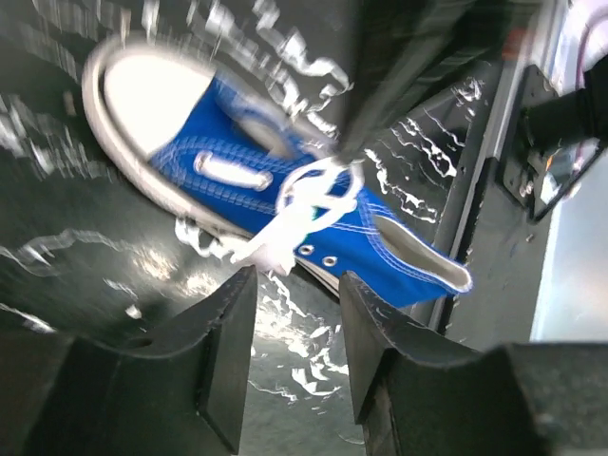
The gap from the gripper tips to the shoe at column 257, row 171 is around 3.1 inches.
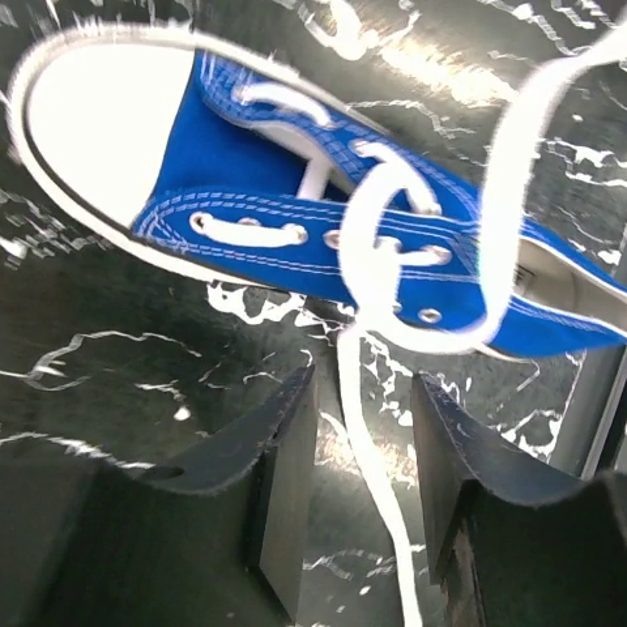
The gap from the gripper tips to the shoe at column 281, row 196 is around 2.9 inches.
